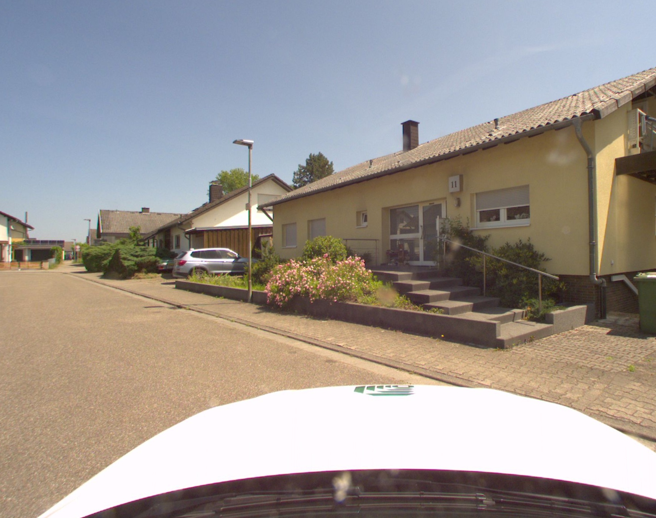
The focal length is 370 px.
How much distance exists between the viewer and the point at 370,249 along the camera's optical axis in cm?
1347

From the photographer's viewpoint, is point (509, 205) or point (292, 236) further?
point (292, 236)

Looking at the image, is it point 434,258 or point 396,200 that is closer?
point 434,258

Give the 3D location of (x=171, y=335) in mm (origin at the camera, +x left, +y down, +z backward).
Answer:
(2747, 1344, -7158)

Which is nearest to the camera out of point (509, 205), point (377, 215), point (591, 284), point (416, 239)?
point (591, 284)

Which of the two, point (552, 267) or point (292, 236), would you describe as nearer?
point (552, 267)

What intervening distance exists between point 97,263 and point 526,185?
3296 centimetres

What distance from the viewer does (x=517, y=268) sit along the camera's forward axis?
8040 mm

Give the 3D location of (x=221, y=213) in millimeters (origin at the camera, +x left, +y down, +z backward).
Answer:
(6940, -3029, -25824)

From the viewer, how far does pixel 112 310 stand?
35.0ft

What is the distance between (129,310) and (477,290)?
29.1 feet

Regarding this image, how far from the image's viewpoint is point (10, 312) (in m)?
10.9

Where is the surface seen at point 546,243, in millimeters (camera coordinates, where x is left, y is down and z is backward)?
(-5024, -349, -7827)

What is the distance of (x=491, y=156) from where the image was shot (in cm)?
898

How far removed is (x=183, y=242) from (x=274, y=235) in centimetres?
981

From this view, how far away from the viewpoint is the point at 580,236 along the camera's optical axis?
23.5 ft

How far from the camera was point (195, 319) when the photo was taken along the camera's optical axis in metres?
8.92

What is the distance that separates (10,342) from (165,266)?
18114 mm

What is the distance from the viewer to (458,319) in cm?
594

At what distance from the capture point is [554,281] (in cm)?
755

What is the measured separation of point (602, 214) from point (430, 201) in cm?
509

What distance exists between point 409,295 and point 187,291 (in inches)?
419

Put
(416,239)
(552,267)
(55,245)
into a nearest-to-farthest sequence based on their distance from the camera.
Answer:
1. (552,267)
2. (416,239)
3. (55,245)
